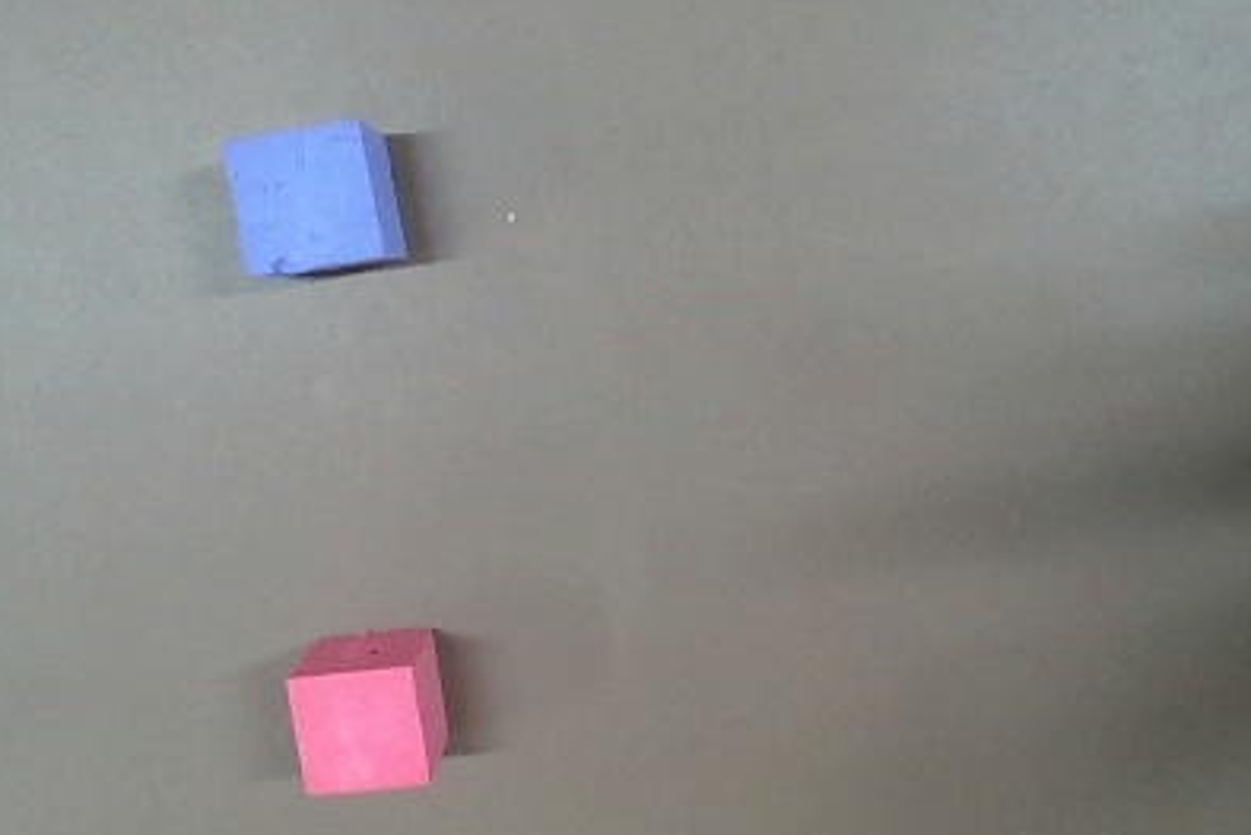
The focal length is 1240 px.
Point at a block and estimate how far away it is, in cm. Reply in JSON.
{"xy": [315, 188], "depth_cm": 52.8}
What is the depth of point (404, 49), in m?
0.57
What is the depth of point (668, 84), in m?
0.57
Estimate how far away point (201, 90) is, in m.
0.58
